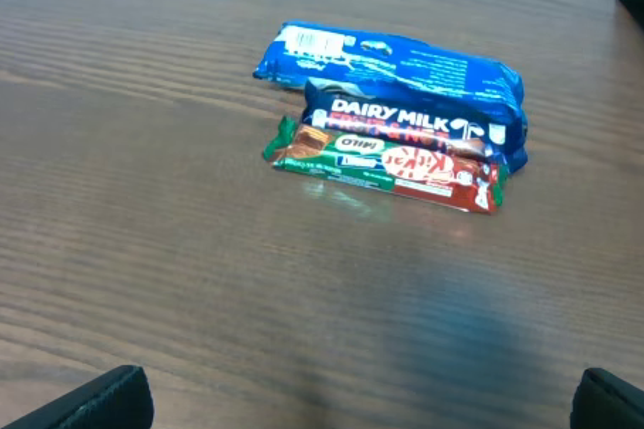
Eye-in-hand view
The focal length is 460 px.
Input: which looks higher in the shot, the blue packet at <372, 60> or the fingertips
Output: the blue packet at <372, 60>
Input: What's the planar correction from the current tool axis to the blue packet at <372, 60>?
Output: right: 0.9 cm, up: 4.0 cm
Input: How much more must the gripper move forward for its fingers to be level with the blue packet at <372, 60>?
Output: about 23.5 cm
